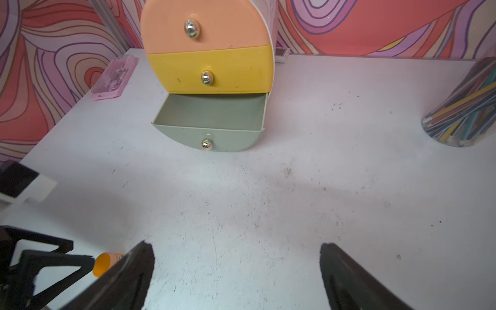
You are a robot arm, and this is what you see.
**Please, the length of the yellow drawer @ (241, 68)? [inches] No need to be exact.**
It measures roughly 9 inches.

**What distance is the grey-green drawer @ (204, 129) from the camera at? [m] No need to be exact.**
It's 0.32 meters away.

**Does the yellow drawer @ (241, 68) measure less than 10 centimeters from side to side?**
yes

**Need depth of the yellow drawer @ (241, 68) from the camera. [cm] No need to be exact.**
Approximately 31 centimeters.

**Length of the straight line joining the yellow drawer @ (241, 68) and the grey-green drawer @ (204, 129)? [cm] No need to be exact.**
It comes to 12 centimeters.

